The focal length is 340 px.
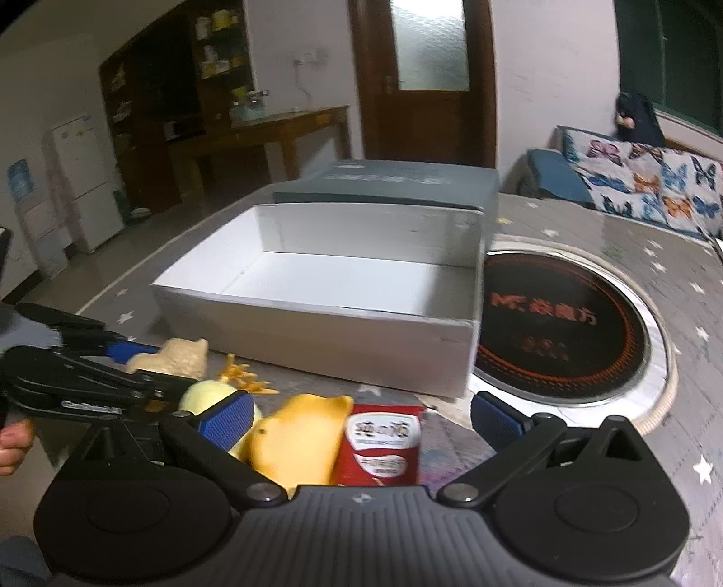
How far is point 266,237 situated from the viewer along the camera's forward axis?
401 millimetres

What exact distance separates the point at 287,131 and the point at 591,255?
1395mm

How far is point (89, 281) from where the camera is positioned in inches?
77.04

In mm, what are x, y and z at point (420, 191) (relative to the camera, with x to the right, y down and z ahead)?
(66, -142, 361)

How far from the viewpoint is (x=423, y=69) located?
173.6 centimetres

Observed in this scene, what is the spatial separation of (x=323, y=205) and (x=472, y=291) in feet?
0.600

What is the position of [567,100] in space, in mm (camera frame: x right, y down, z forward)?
(1143, -1198, 1317)

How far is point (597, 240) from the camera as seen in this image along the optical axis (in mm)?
385

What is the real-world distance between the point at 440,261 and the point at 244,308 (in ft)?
0.705

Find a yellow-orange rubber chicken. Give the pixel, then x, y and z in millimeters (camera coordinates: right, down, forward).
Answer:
(299, 441), at (-32, 64, 158)

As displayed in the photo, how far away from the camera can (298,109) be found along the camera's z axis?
6.071ft

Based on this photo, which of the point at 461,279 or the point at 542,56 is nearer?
the point at 461,279

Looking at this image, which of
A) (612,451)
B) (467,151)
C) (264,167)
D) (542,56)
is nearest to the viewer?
(612,451)

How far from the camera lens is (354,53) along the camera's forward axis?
5.234ft

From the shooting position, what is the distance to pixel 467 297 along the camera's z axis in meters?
0.302

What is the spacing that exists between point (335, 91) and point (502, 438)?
2.251 m

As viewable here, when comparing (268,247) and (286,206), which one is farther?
(268,247)

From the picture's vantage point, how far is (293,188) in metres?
0.417
